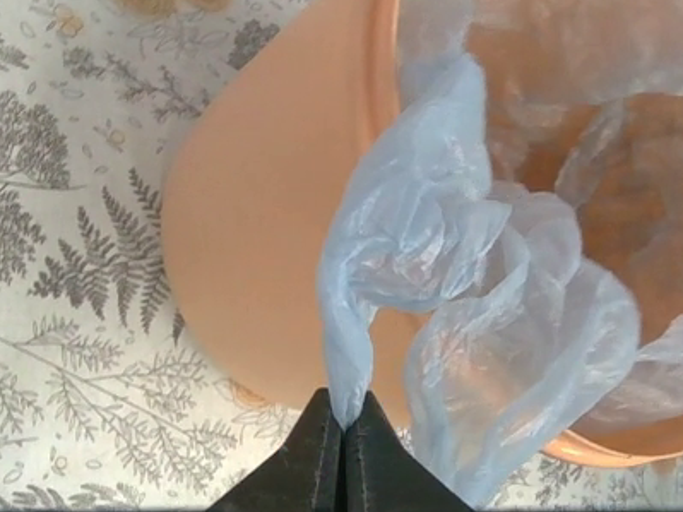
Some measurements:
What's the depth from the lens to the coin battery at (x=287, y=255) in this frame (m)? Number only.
Can't see any coin battery.
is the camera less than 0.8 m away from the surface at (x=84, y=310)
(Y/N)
Y.
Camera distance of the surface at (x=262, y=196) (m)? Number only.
0.294
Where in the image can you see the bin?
(x=273, y=225)
